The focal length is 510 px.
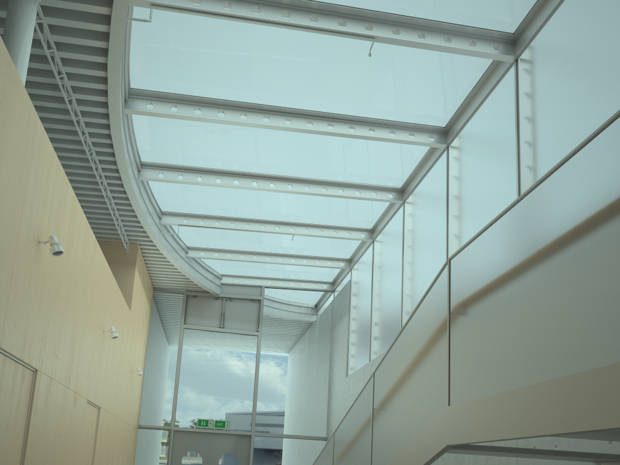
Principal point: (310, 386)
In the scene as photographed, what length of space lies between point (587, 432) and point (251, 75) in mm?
6118

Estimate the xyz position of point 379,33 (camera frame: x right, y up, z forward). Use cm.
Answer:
(74, 378, 551)

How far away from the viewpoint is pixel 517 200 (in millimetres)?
2693

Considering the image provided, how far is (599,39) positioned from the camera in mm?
4503

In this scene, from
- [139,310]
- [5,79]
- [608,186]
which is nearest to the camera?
[608,186]

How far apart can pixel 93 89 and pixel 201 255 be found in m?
6.22

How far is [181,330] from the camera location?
13087mm

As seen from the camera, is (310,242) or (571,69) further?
(310,242)

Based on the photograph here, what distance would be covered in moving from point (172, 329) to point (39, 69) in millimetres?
7727

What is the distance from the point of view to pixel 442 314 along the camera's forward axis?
11.4ft

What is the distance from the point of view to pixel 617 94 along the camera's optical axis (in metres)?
4.23

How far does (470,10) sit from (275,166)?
3.71 metres

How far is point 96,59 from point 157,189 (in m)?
3.69

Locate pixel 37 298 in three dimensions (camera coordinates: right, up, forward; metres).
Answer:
(-2.54, 0.83, 4.81)

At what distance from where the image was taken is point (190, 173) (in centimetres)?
843

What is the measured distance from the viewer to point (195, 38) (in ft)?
18.9

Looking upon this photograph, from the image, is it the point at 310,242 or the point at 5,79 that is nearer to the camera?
the point at 5,79

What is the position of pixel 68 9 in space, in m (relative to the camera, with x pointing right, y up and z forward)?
(-2.30, 3.58, 4.89)

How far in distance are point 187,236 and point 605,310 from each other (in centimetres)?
1025

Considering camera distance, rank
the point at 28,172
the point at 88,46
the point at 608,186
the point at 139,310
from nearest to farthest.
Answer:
the point at 608,186 < the point at 28,172 < the point at 88,46 < the point at 139,310

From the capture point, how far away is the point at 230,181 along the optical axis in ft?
28.0

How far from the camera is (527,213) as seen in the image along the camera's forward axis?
8.56ft

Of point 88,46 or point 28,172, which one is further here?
point 88,46
